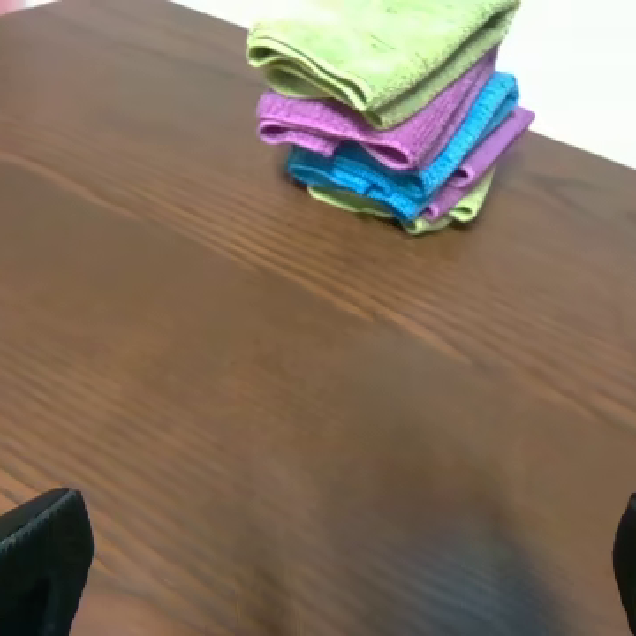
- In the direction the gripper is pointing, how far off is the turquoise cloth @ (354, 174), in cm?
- Around 30.8 centimeters.
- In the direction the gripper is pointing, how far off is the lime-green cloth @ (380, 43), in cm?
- Around 29.5 centimeters.
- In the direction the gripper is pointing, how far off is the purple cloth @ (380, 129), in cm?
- Around 27.3 centimeters.
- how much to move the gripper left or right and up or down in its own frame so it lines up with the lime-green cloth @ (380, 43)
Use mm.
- Right by 19 millimeters / up by 70 millimeters.
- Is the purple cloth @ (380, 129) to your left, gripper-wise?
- No.
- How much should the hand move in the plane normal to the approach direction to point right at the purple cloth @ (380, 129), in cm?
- Right by 1.9 centimeters / up by 2.5 centimeters.
